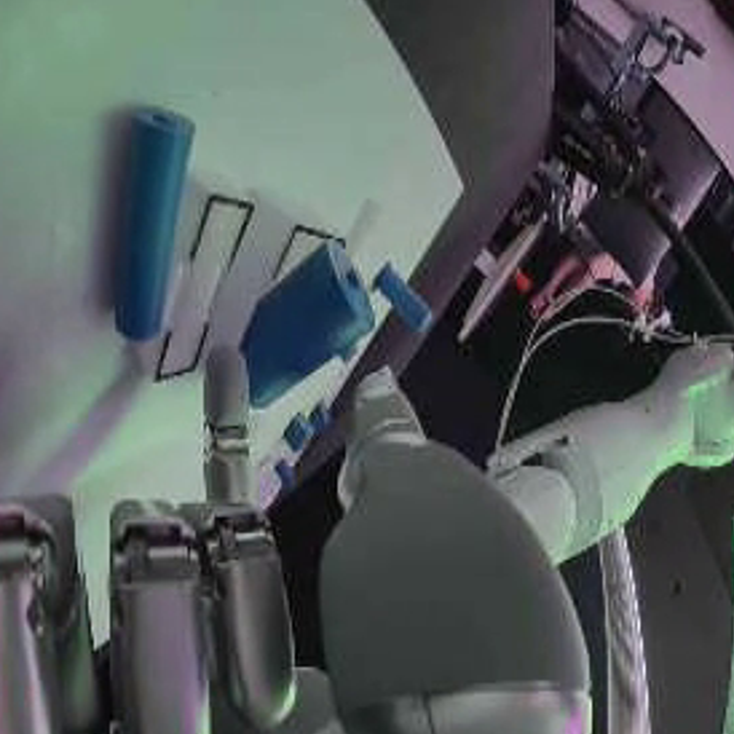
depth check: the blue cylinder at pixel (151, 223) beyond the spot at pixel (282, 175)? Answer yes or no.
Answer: no
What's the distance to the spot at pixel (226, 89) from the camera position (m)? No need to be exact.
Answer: 0.09 metres
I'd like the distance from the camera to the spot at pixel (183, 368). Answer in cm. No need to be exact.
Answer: 12 centimetres
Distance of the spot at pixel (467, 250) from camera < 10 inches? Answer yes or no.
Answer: no
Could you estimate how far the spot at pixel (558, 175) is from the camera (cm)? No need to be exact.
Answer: 114 centimetres
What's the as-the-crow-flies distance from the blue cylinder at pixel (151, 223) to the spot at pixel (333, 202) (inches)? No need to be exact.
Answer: 4 inches
